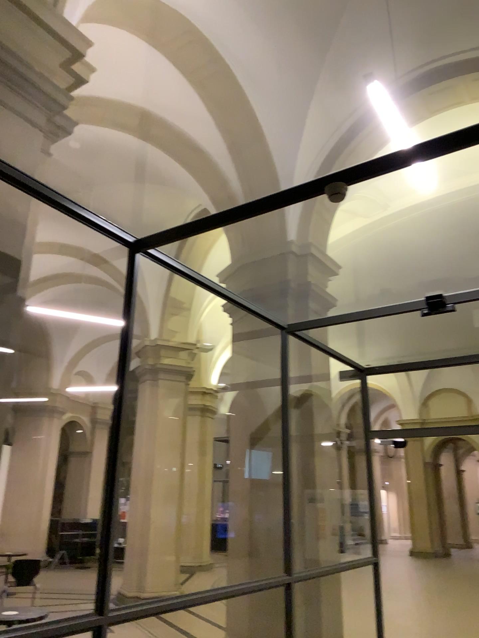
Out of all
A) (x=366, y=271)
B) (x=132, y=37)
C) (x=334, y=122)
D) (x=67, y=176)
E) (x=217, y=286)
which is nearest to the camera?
(x=132, y=37)

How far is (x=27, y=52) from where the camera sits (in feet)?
6.54

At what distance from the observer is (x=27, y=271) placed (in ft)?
10.3

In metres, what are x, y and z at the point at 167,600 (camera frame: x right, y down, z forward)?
(-0.41, 1.67, 3.08)

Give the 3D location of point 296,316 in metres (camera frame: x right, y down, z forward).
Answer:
(0.51, 0.04, 4.68)

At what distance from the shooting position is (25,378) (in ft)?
10.5

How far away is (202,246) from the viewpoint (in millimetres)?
3648

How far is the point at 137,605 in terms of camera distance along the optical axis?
2.88 metres

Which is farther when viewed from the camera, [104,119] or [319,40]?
[104,119]

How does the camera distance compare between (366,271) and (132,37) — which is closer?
(132,37)

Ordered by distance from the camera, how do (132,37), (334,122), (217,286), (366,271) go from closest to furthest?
(132,37) → (334,122) → (366,271) → (217,286)

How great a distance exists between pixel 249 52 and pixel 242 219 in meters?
1.10

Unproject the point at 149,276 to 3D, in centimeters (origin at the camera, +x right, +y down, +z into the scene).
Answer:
(-59, -24, 351)

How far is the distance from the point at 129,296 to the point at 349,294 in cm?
181

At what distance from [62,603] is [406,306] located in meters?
3.17

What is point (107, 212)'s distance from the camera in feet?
10.3

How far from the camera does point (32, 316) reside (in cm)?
320

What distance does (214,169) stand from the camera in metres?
2.69

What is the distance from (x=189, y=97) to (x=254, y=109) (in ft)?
0.91

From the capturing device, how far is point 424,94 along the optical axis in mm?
2168

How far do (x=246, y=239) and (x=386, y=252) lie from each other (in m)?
0.93

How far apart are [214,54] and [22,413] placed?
2268 mm

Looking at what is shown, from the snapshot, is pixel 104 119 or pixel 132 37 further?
pixel 104 119
